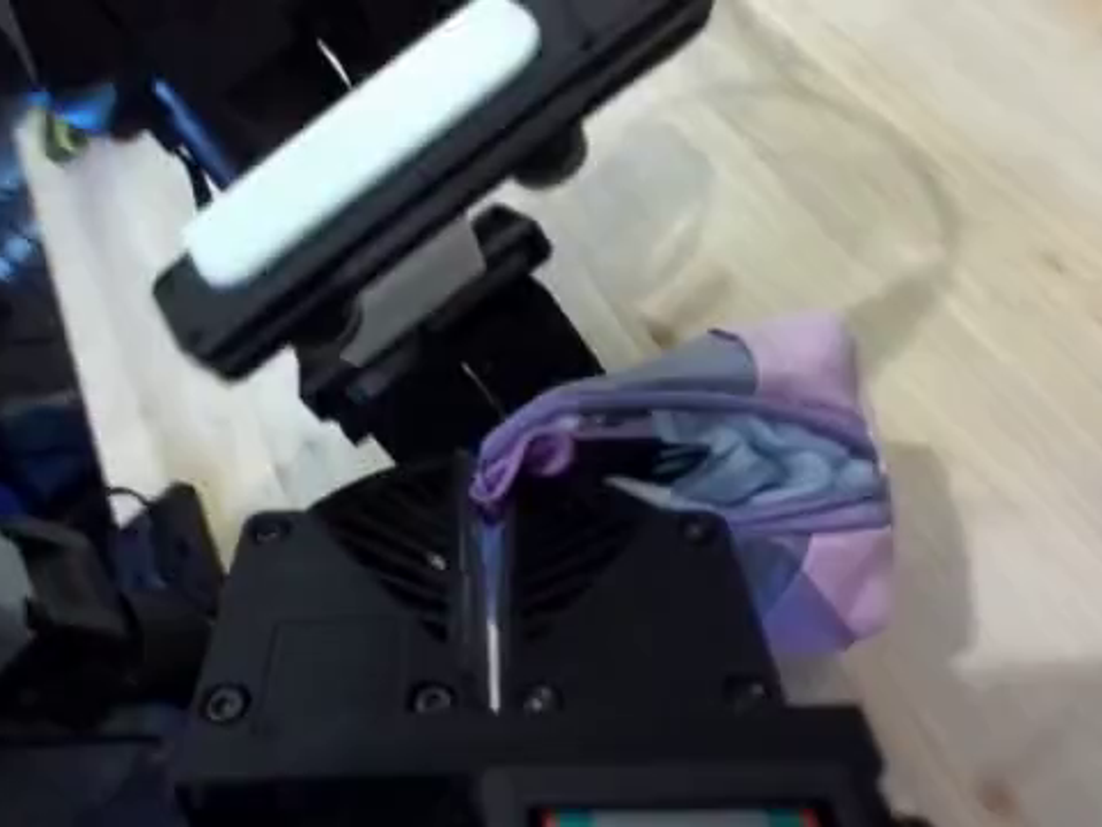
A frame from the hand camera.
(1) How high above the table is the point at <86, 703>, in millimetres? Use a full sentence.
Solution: Measured up from the table, the point at <86, 703> is at 100 mm.
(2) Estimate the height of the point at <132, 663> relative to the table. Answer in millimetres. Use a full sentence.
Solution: Relative to the table, the height of the point at <132, 663> is 86 mm.
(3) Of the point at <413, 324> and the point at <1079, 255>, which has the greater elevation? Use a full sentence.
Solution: The one that's higher is the point at <413, 324>.
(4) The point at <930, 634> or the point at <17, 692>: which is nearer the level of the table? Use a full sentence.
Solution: Of the point at <930, 634> and the point at <17, 692>, the point at <930, 634> is lower.
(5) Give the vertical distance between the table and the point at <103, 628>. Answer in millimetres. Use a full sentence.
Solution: Relative to the table, the height of the point at <103, 628> is 111 mm.
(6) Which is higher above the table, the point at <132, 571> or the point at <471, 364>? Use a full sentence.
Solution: Of the point at <132, 571> and the point at <471, 364>, the point at <471, 364> is higher.
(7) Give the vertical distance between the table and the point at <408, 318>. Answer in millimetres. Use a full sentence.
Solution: Relative to the table, the height of the point at <408, 318> is 172 mm.
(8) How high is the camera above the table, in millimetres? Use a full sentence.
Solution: The lens's height over the table is 383 mm.
